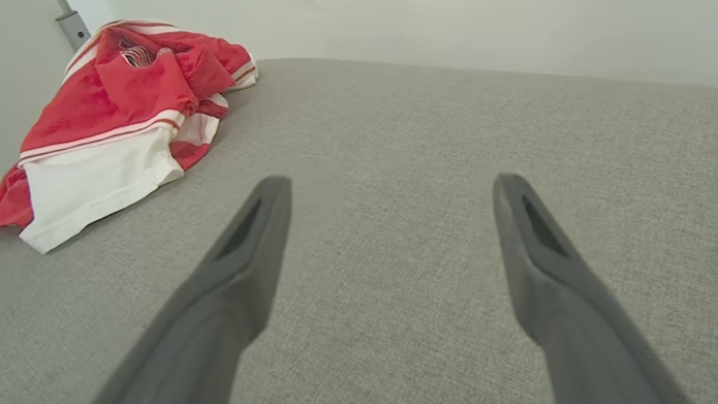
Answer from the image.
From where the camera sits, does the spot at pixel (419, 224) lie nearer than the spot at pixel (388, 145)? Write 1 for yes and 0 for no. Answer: 1
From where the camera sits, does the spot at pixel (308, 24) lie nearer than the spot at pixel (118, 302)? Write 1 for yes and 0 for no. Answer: 0
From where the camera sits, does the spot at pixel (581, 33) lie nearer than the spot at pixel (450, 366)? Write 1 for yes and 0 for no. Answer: 0
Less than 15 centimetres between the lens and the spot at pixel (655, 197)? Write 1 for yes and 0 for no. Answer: 0
